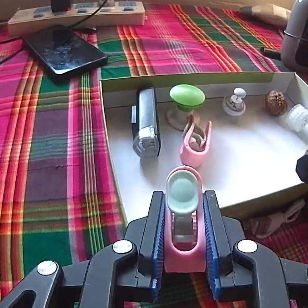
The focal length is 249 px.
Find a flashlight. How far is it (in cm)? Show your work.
Location: (146, 124)
Edges: (131, 124), (158, 122)
Size in the image = √((158 - 131)² + (124 - 122)²) = 27 px
Physical size ≈ 2.3 cm
Distance = focal length · physical size / size in the image = 249 · 2.3 / 27 = 21.2 cm
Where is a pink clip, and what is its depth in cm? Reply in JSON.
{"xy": [183, 224], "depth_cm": 10.6}
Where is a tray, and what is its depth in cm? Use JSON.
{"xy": [268, 81], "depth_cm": 28.9}
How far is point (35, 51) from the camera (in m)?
0.288
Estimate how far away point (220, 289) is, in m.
0.066
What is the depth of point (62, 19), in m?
0.355
